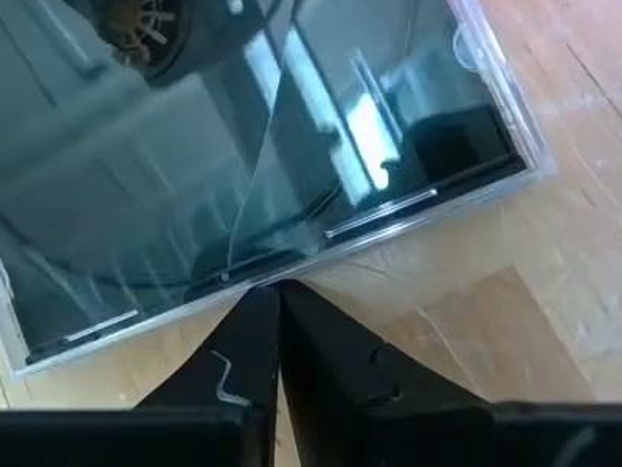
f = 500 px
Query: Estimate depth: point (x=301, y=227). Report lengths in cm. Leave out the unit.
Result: 9
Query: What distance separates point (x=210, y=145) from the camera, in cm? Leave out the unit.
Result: 10
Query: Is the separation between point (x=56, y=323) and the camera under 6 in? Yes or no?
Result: Yes.
